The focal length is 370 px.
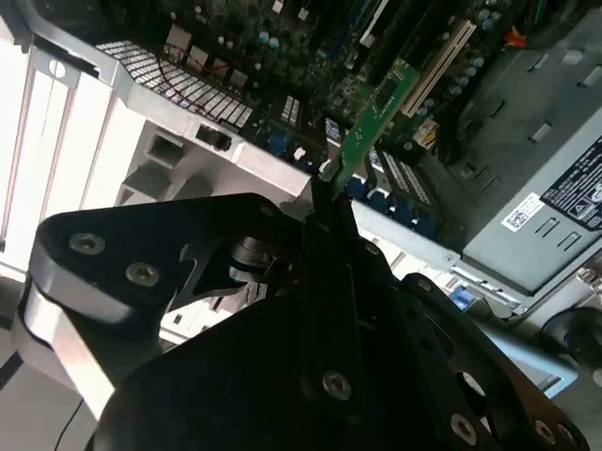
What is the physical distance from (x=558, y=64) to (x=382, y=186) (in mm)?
140

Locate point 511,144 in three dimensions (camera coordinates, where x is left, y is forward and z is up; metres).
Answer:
(-0.145, 0.252, 0.054)

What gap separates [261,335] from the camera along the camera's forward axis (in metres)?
0.076

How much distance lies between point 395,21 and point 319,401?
0.324m

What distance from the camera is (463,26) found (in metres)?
0.296

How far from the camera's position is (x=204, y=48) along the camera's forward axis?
30.9 cm

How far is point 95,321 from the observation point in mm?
70

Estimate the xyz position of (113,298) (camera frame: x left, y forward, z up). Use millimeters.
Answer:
(34, 67, -14)

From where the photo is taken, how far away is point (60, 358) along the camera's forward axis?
7.3 cm

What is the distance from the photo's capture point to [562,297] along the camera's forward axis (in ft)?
1.543

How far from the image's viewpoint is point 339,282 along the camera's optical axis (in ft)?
0.308

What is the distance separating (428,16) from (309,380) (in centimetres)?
32.7

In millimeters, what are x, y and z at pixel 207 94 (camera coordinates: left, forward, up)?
(71, 286, 99)

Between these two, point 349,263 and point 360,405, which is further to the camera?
point 349,263

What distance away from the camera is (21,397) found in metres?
1.512

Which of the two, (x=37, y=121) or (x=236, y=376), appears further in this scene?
(x=37, y=121)

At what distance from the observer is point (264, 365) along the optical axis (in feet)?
0.228

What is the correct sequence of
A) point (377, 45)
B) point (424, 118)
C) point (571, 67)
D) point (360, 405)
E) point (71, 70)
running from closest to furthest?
point (360, 405)
point (71, 70)
point (571, 67)
point (377, 45)
point (424, 118)

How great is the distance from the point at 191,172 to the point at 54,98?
0.152 meters

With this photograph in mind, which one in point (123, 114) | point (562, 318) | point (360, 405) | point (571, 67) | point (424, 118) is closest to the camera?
point (360, 405)

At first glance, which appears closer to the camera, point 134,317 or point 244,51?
point 134,317

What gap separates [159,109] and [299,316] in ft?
0.547

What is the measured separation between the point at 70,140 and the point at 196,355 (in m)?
0.412
